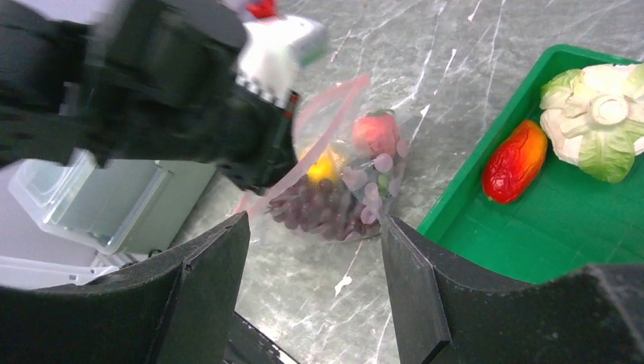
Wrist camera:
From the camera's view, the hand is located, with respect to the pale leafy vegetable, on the left.
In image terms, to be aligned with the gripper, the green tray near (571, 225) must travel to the left.
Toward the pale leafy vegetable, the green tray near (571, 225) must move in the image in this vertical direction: up.
